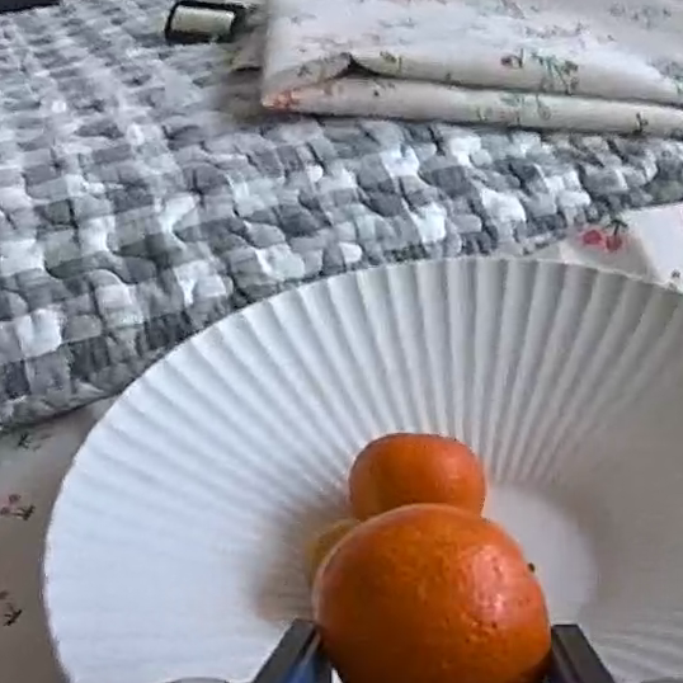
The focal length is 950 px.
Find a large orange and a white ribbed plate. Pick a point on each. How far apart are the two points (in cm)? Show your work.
Large orange: at (432, 613), depth ≈ 12.7 cm
White ribbed plate: at (636, 424), depth ≈ 27.6 cm
Difference in the image plane ≈ 6.4 cm
Depth difference = 27.6 − 12.7 = 14.9 cm
Total distance = √(difference in the image plane² + depth difference²) = √(6.4² + 14.9²) = 16.2 cm
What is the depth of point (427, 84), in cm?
38.7
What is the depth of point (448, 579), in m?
0.130
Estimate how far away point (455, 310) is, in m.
0.305
